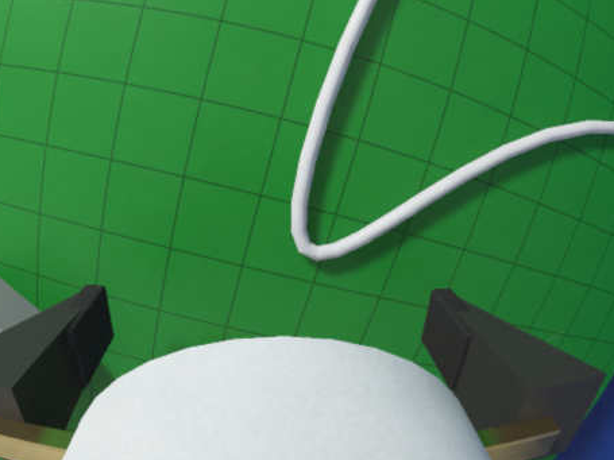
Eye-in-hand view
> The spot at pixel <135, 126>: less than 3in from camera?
No.
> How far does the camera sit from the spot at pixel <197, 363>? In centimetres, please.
4.7cm.
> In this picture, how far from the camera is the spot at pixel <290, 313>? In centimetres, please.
14.7cm.
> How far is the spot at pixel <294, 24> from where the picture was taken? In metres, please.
0.115m.
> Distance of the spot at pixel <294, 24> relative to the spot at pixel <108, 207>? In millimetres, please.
86mm.
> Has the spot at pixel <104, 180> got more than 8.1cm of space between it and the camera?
Yes.
